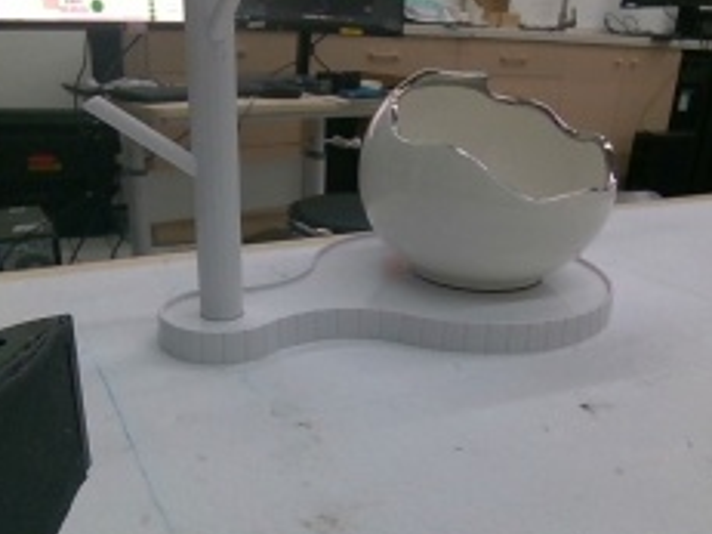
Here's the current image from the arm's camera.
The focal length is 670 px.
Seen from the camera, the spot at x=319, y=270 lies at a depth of 14.9 inches.
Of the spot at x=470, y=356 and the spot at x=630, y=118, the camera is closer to the spot at x=470, y=356.
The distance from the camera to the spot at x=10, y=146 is 91.2 inches.
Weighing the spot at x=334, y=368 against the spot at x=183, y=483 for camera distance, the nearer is the spot at x=183, y=483.
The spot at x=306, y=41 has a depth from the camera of 77.6 inches.
